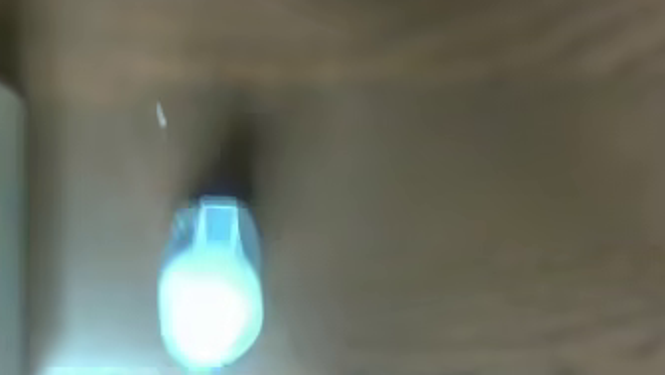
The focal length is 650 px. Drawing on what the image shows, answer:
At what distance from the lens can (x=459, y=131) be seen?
40.9 centimetres

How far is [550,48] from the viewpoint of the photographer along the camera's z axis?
0.42 m

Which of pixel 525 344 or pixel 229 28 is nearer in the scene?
pixel 229 28

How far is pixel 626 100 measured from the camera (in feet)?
1.41

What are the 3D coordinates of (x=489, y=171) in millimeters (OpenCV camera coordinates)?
(92, -9, 412)

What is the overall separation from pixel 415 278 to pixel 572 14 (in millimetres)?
185

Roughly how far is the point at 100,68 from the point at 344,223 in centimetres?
17.2

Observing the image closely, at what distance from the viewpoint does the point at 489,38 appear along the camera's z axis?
41.3 centimetres

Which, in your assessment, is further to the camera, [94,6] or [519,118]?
[519,118]

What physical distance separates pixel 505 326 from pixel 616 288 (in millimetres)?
73

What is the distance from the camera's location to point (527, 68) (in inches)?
16.44

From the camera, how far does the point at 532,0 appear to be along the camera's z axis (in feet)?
1.37

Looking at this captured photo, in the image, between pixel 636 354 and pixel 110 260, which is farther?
pixel 636 354

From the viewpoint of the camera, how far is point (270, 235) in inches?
15.13

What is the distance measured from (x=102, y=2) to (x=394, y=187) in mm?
205

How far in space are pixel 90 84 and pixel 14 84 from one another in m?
0.04

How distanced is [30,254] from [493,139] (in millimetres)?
286

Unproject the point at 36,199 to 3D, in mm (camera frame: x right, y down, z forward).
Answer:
(-174, 7, 356)

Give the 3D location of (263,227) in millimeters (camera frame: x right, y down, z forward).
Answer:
(-42, 24, 383)

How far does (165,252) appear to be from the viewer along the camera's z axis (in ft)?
1.23

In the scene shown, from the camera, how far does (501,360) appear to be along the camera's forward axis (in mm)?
413
